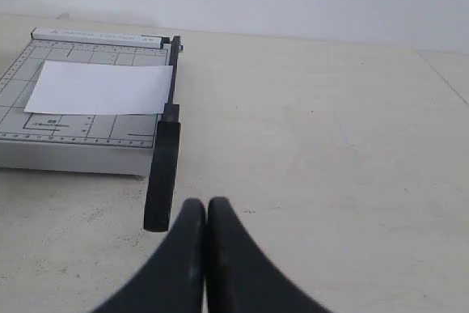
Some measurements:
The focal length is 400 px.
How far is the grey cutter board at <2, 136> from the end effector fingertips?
About 293 millimetres from the grey cutter board at <2, 136>.
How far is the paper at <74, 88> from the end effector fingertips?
About 338 millimetres from the paper at <74, 88>.
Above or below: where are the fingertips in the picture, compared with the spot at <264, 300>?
In the picture, the fingertips are above the spot at <264, 300>.
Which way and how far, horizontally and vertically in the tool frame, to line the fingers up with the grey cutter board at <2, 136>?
The alignment correction needed for the grey cutter board at <2, 136> in the gripper's frame is 177 millimetres left and 64 millimetres down.
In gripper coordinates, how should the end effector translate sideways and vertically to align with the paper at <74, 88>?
Aligning the claw with the paper at <74, 88> in the gripper's own frame takes 137 millimetres left and 44 millimetres down.
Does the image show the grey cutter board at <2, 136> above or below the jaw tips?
In the image, the grey cutter board at <2, 136> is above the jaw tips.
